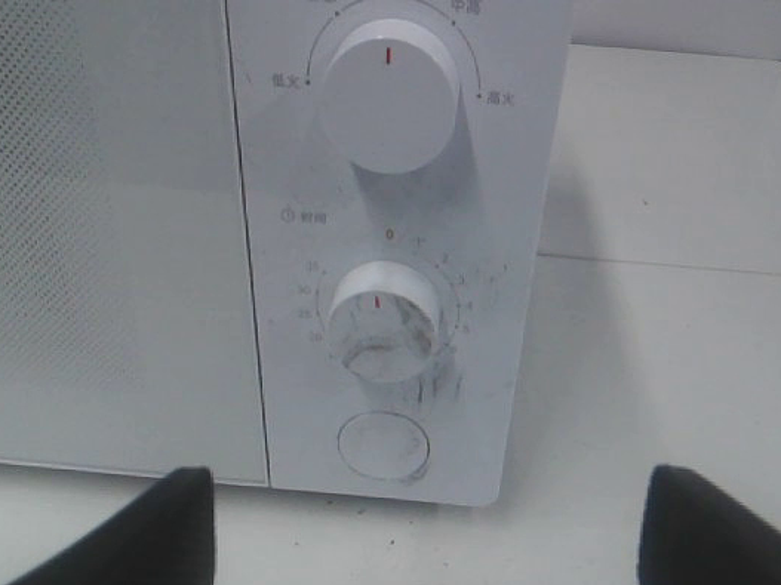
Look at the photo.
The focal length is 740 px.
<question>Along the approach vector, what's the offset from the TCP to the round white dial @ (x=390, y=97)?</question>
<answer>103 mm.</answer>
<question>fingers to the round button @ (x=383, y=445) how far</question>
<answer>167 mm.</answer>
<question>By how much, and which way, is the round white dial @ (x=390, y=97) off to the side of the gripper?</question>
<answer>9 mm left.</answer>
